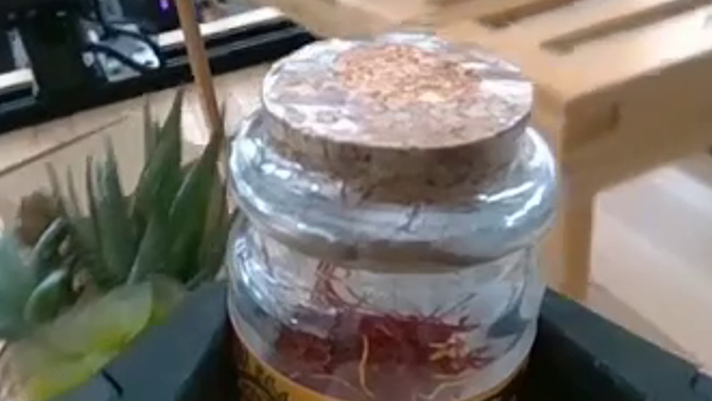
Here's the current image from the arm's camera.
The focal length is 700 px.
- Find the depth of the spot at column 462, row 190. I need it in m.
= 0.072
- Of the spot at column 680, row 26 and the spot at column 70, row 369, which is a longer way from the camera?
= spot at column 70, row 369
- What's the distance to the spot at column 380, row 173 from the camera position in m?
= 0.070
